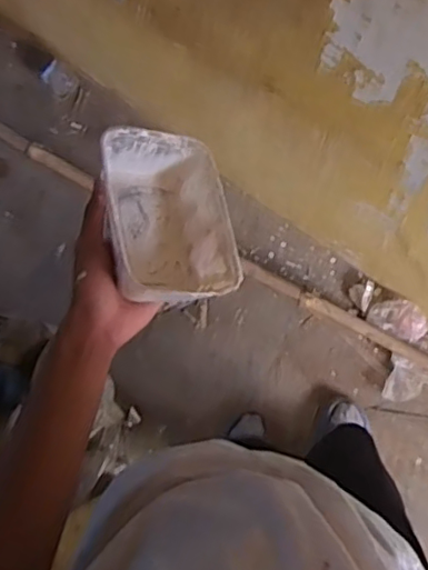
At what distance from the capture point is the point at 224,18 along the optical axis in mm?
920

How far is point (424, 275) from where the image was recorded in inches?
51.45

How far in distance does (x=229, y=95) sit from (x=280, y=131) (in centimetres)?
14.4

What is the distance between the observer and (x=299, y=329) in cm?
156.1

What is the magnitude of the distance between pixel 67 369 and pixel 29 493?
96mm

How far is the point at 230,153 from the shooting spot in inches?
59.90

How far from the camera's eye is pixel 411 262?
4.256 ft

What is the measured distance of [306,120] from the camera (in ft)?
3.417

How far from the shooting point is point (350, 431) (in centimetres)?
103.7

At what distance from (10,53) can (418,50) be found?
134.9cm

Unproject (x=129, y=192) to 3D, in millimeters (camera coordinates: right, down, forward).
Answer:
(-83, -94, 629)

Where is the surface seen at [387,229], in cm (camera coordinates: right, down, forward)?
(34.1, -11.1, 121.3)

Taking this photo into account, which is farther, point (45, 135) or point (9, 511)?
point (45, 135)

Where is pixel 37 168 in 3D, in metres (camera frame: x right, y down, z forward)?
(-0.453, -0.308, 1.653)

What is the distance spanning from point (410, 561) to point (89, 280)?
0.397 meters

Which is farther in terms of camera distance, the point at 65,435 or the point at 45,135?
the point at 45,135

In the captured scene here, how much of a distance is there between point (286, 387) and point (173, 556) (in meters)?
1.120

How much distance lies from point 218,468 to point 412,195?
0.631 meters

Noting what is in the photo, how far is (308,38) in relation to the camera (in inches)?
31.90

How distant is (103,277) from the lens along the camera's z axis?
572 millimetres
